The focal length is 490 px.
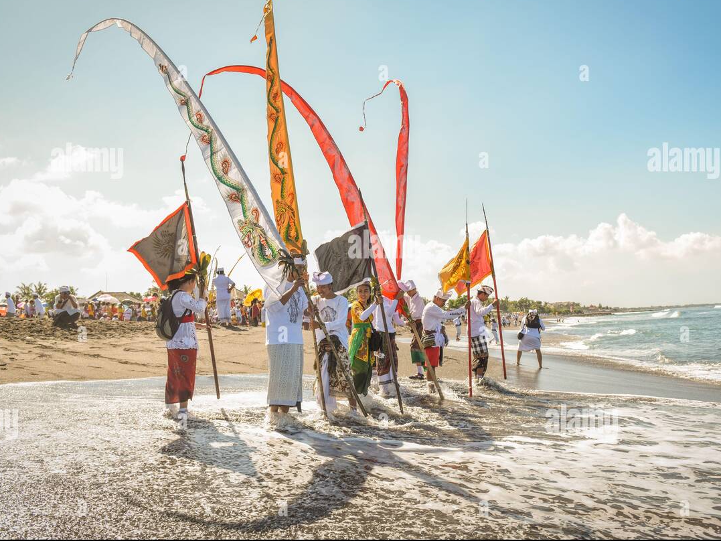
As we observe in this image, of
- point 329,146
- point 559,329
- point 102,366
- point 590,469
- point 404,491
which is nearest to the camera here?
point 404,491

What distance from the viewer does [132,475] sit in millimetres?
3953

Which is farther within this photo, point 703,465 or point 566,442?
point 566,442

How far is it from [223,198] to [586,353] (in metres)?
19.4

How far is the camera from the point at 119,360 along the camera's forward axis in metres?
12.9

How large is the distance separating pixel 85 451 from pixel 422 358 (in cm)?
693

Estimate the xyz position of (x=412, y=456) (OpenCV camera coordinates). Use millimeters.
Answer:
(525, 1885, 4889)

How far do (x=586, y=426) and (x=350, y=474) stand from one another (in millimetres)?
4100

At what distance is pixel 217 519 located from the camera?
3.19 m

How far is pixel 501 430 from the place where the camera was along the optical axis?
6378mm

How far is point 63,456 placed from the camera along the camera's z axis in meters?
4.43

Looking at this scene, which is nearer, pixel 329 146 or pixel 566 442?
pixel 566 442

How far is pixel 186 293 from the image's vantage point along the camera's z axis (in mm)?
5886

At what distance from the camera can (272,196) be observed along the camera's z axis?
22.2 ft

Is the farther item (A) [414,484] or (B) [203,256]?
(B) [203,256]

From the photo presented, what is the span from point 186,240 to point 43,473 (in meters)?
3.02

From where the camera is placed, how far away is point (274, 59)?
7.16 m

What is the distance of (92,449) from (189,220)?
282 cm

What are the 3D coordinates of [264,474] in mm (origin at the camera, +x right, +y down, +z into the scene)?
(-810, 1724, 4133)

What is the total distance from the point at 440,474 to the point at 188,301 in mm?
3400

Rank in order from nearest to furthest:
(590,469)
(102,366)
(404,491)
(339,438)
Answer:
(404,491), (590,469), (339,438), (102,366)

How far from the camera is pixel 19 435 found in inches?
205

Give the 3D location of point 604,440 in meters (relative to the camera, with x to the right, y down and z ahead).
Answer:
(3.02, 2.11, 5.87)
